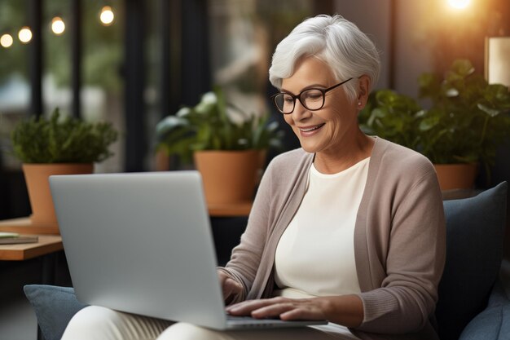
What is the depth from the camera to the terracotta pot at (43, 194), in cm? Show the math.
Edge pixels: (22, 170), (93, 170)
Actual size across the view ≈ 25.4 cm
Apparent size = 93 - 22 = 71 px
Focal length ≈ 780 px
Distance from the camera = focal length × actual size / apparent size = 780 × 25.4 / 71 = 279.0 cm
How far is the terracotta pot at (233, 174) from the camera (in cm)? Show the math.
Edge pixels: (194, 159), (263, 159)
Actual size across the view ≈ 32.4 cm
Apparent size = 263 - 194 = 69 px
Distance from the camera = focal length × actual size / apparent size = 780 × 32.4 / 69 = 366.3 cm
